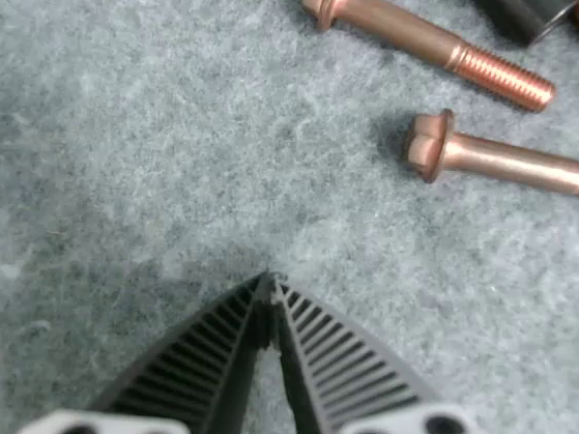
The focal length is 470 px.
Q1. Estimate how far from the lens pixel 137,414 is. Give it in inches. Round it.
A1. Roughly 3 in

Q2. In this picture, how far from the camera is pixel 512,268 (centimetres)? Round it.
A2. Roughly 13 cm

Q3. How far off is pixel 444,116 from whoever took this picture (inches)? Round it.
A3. Roughly 5 in

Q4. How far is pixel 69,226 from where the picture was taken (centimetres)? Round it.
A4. Roughly 15 cm

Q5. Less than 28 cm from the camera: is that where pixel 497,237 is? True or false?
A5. True

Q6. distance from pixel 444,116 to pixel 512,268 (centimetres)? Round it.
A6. Roughly 5 cm

